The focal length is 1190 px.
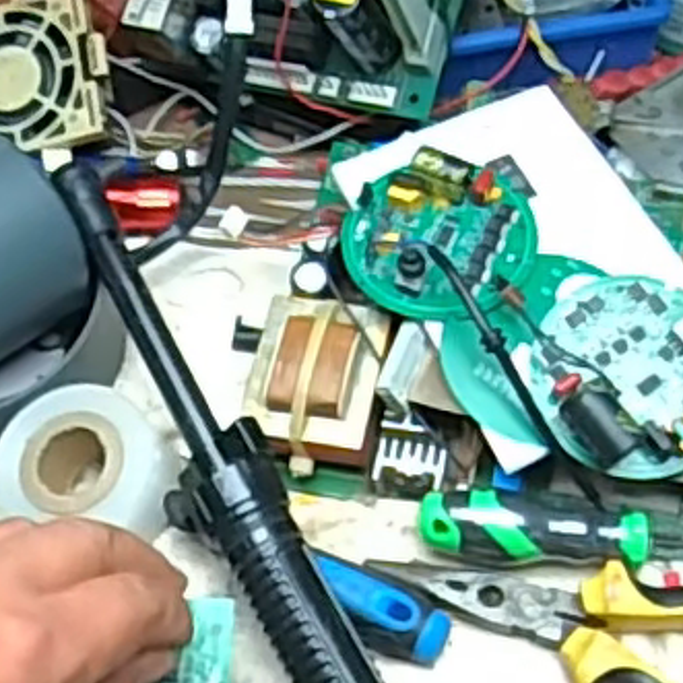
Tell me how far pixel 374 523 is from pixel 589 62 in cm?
22.5

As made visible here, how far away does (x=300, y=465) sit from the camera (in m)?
0.441

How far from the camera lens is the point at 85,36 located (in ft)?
1.611

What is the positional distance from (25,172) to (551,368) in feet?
0.651

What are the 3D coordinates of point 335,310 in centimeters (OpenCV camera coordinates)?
(-0.2, -1.2, 44.4)

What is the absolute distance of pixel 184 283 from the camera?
498mm

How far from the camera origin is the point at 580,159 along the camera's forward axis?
1.513 ft

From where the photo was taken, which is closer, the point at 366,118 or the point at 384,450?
the point at 384,450

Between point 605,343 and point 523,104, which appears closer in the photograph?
point 605,343

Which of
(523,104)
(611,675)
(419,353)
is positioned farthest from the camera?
(523,104)

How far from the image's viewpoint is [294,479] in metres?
0.444

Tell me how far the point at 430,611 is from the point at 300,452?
0.077 metres

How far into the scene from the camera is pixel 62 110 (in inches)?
19.14

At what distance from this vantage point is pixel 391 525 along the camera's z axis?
432mm

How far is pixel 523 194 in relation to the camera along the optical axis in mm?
451

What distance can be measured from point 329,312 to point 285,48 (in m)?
0.122

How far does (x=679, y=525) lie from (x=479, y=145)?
16.4cm

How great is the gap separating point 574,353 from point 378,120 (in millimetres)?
153

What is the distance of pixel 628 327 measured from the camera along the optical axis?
416 mm

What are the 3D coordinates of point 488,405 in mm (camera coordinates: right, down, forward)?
(52, 23, 418)

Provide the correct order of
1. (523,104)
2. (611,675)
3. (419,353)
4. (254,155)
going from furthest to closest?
(254,155) > (523,104) > (419,353) > (611,675)

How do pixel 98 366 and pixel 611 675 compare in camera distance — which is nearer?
pixel 611 675

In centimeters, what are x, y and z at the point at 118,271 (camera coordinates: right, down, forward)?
(-8.3, -2.6, 44.6)
